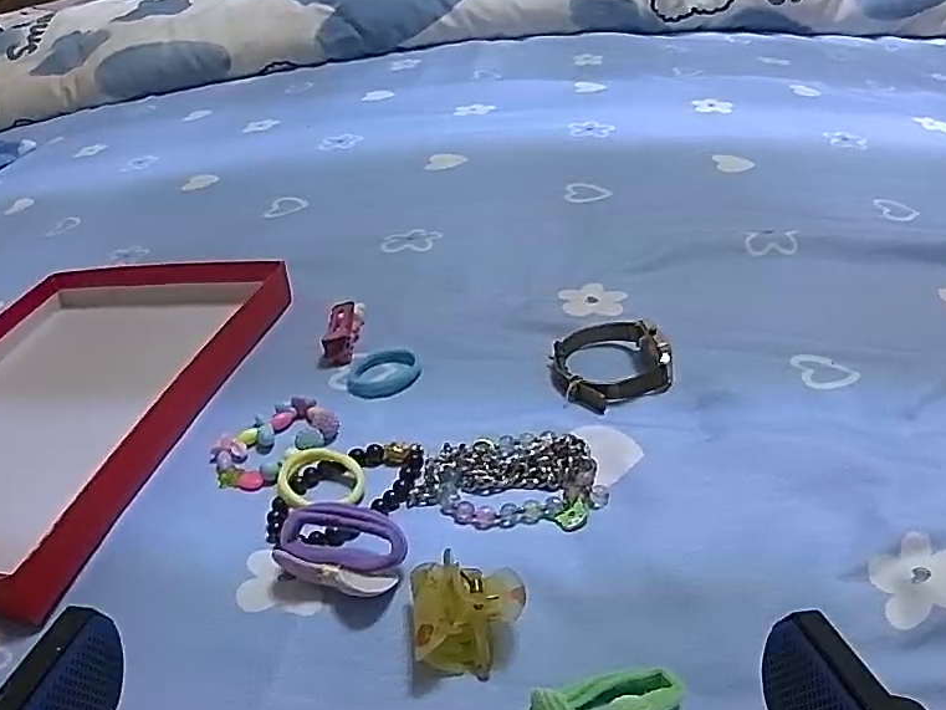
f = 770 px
**Question:** Is the yellow flower clip at (460, 614) thinner than 48 millimetres in width?
[1] Yes [2] No
**Answer:** 1

**Question:** To reach the red tray at (174, 396), does the yellow flower clip at (460, 614) need to go left or right, judging by the image?
[1] right [2] left
**Answer:** 2

**Question:** Image-space vertical direction of the red tray at (174, 396) relative to the yellow flower clip at (460, 614): up or down?
[1] down [2] up
**Answer:** 2

**Question:** Does the watch at (612, 358) appear to the left or to the right of the yellow flower clip at (460, 614) in the frame?
[1] left [2] right
**Answer:** 2

**Question:** Should the yellow flower clip at (460, 614) go down or up in the frame in order to reach the watch at (612, 358)?
[1] up [2] down
**Answer:** 1

**Question:** Compared with the watch at (612, 358), is the yellow flower clip at (460, 614) farther from the camera or closer to it?
[1] farther [2] closer
**Answer:** 2

